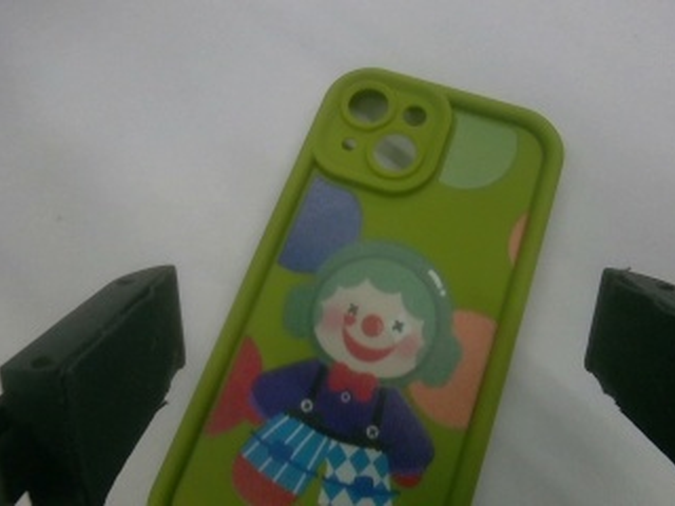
As for point (598, 344) and point (235, 393), the farther away is point (235, 393).
The Euclidean distance from point (598, 344) to point (437, 152) measures 3.0 in.
The z-distance from the camera to point (365, 462) is 4.7 in.
Going straight from point (174, 388) to point (235, 393) covers 1.0 in.
The camera sees point (437, 152) at a depth of 5.6 in.
Comparing how far point (30, 260) and point (555, 376) are from the camera, the nearer is point (555, 376).
The camera sees point (174, 388) at a depth of 5.5 in.
The real-world distance between point (555, 376) and point (30, 260) is approximately 6.8 in.
